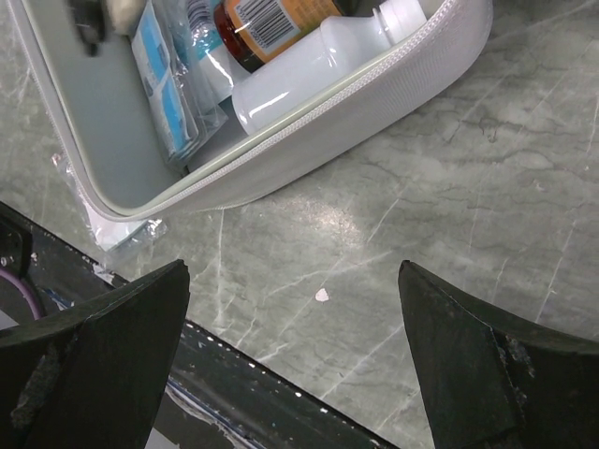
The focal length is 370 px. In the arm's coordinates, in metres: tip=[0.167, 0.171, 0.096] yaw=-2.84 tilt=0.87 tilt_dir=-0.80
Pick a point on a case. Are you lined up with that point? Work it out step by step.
Case: pixel (94, 97)
Where the gripper would land if lowered vertically: (366, 237)
Offset right in the picture ≈ -0.153 m
Offset up in the picture ≈ 0.086 m
Picture right, in the arm's axes = (cos(yaw), sin(yaw)) = (cos(-2.84), sin(-2.84)) = (-0.955, -0.297)
Picture up, in the arm's axes = (-sin(yaw), cos(yaw)) = (0.297, -0.955)
Move = offset right × picture right + offset up × picture up = -0.153 × (-0.955, -0.297) + 0.086 × (0.297, -0.955) = (0.172, -0.037) m
Goal = tip + move = (0.167, 0.171) + (0.172, -0.037) = (0.339, 0.134) m
Distance to move = √(0.172² + (-0.037)²) = 0.176 m
Lined up (within 0.02 m)? 0.176 ≥ 0.02, so no
